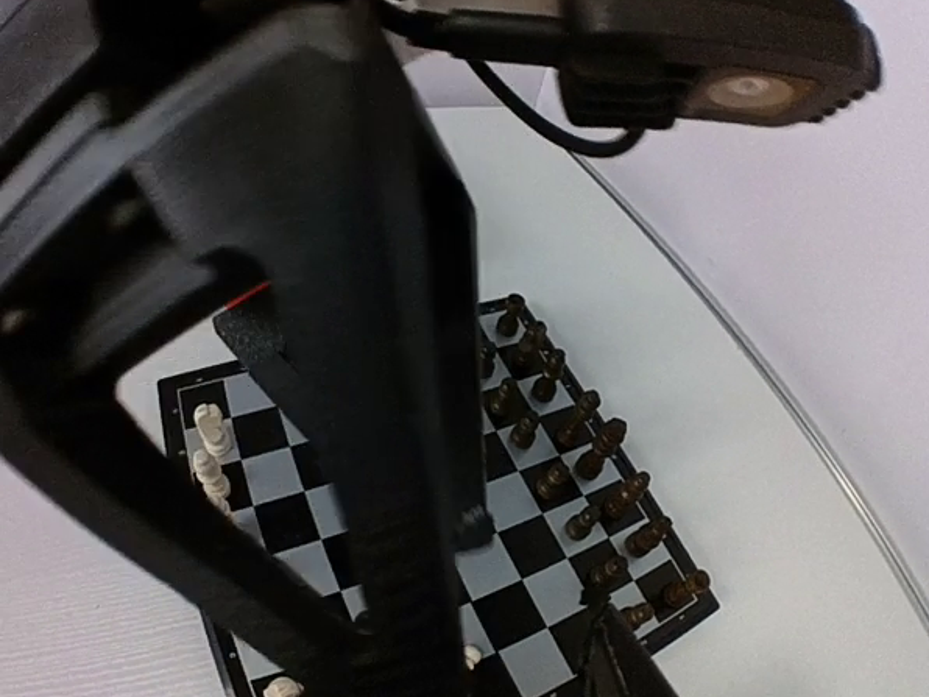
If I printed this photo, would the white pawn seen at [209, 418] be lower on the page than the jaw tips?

No.

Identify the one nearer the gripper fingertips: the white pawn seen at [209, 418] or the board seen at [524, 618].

The board is nearest.

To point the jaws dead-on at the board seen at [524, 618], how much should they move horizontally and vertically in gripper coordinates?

Aligning the claw with the board seen at [524, 618] in the end effector's frame takes 0.022 m to the right and 0.160 m down.

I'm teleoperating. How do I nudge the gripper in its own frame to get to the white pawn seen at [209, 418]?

Go 0.153 m to the left, 0.062 m down and 0.171 m forward.

